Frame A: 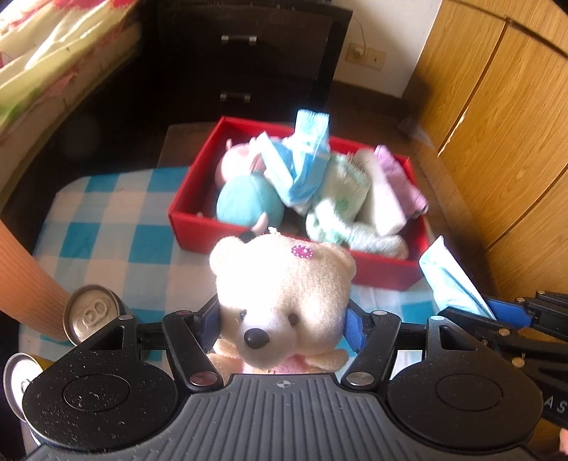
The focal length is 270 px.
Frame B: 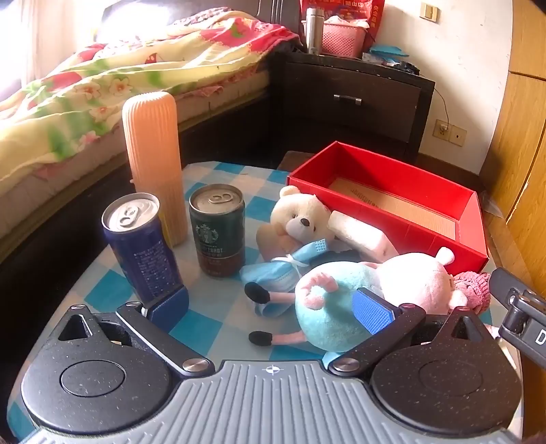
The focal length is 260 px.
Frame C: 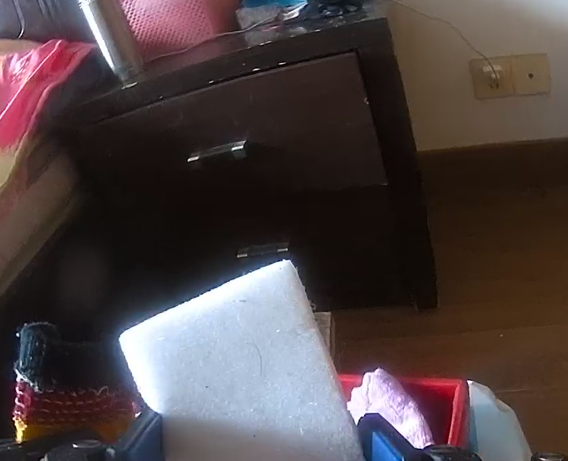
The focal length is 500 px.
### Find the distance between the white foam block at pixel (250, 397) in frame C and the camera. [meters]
0.125 m

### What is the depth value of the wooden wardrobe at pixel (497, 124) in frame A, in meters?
0.509 m

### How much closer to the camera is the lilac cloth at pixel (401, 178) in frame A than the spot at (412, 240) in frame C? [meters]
0.436 m

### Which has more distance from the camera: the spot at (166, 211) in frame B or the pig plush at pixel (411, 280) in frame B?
The spot at (166, 211) in frame B

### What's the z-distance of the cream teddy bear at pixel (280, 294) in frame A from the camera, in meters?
0.113 m

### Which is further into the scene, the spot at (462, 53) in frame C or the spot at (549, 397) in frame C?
The spot at (462, 53) in frame C

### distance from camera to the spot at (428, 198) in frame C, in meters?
1.101 m

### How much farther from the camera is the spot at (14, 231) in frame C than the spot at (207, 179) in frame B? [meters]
0.225 m

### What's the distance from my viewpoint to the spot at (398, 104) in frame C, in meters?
0.640 m

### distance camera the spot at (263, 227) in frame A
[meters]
0.244 m

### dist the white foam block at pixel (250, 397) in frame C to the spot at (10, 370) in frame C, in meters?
0.626 m

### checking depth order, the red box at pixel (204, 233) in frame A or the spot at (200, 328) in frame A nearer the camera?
The spot at (200, 328) in frame A

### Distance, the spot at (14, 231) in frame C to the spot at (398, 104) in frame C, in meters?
0.568 m

